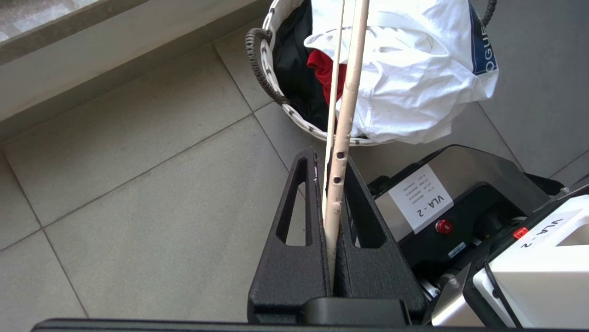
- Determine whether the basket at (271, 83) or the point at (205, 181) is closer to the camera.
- The basket at (271, 83).
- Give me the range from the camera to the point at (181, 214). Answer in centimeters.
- About 76.8 centimeters.
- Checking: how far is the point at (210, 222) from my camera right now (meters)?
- About 0.772 meters.
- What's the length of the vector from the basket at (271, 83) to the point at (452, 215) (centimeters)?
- About 42.0 centimeters.
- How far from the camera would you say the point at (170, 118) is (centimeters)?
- About 79.7 centimeters.
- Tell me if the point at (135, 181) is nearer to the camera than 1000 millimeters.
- Yes.
